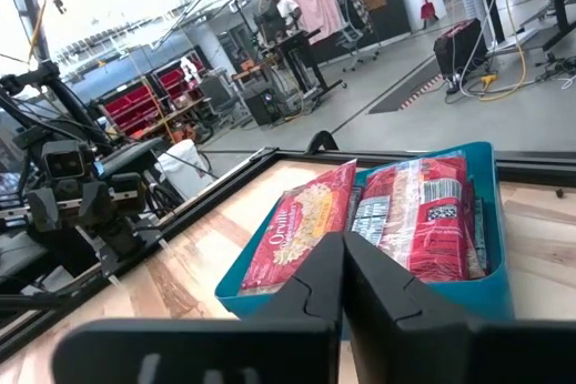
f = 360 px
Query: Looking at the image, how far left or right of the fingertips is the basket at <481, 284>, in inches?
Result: right 4.0
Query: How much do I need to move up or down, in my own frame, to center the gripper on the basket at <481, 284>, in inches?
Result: down 3.3
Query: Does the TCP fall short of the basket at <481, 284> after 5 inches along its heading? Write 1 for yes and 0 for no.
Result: 0
